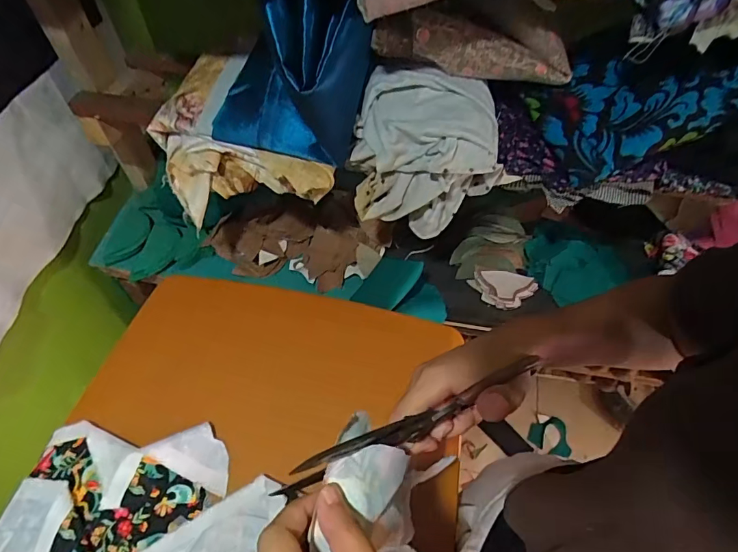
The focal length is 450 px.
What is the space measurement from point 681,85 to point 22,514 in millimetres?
878

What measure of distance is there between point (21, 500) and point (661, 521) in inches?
24.43

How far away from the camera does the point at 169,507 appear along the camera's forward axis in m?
0.499

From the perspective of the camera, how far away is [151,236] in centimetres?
84.5

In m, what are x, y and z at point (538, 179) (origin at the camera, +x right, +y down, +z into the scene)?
(0.224, -0.128, 0.593)

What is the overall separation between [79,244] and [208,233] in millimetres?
260

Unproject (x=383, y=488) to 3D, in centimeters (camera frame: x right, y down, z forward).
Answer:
(0.8, 11.8, 24.8)

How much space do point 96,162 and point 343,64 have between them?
0.609m

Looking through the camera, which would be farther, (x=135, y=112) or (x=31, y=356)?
(x=31, y=356)

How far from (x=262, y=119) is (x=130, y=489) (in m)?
0.461

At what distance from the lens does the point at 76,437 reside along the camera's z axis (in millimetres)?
540

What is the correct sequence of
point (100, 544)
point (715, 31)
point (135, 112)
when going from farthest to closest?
point (135, 112) → point (100, 544) → point (715, 31)

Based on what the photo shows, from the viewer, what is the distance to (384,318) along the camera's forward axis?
671 millimetres

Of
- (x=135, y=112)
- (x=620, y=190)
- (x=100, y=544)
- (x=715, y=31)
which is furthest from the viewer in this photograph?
(x=135, y=112)

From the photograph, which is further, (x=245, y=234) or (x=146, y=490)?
(x=245, y=234)

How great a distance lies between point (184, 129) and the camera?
586mm

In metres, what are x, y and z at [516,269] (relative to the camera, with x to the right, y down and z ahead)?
(0.263, -0.012, 0.803)

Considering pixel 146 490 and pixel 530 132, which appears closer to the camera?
pixel 146 490

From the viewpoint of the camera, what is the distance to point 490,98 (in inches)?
22.89

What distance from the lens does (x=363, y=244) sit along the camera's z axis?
81.7cm

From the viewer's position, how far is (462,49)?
54.3 centimetres

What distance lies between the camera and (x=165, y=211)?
0.873 meters

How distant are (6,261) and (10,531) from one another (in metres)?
0.412
